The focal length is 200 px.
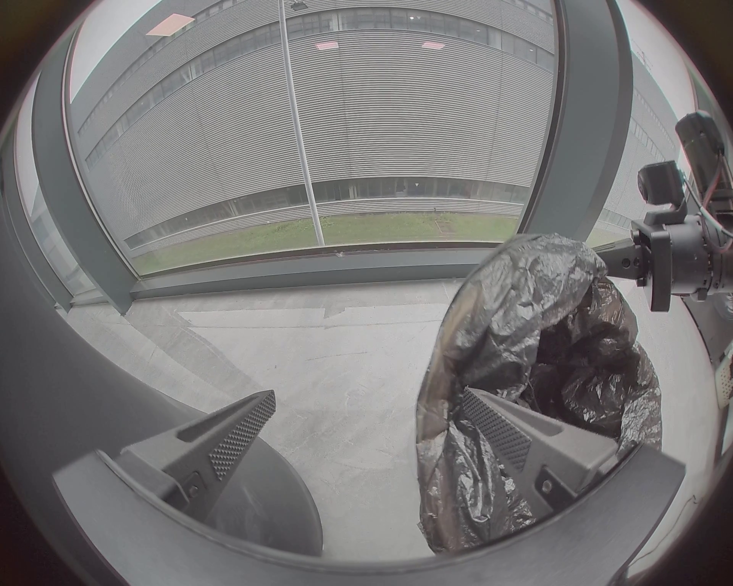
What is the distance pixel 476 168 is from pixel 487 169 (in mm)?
29

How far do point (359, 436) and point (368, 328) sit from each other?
0.199m

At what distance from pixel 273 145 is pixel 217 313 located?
0.425 meters

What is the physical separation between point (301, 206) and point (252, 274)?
8.25 inches

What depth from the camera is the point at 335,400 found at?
30.3cm

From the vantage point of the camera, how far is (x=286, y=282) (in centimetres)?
46.9

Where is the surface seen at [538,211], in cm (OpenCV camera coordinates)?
(42.0, -20.5, 37.1)

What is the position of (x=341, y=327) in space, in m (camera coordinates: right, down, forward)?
(-0.053, 0.068, 0.400)

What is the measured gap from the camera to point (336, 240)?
49.1cm

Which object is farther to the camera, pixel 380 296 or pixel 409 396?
pixel 380 296

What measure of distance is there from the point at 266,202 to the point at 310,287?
23.3 centimetres

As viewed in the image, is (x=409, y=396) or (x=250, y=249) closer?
(x=409, y=396)

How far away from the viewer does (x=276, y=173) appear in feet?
1.196

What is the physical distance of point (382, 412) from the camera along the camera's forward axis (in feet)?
0.943

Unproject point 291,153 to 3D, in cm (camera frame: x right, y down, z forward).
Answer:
(-15.6, -29.1, 34.0)

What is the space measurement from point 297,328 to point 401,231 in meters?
0.337

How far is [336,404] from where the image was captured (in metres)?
0.298

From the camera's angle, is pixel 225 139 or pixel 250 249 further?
pixel 250 249

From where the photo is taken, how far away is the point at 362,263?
459mm

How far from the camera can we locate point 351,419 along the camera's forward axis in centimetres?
28.2

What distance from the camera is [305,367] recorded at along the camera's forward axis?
1.131ft
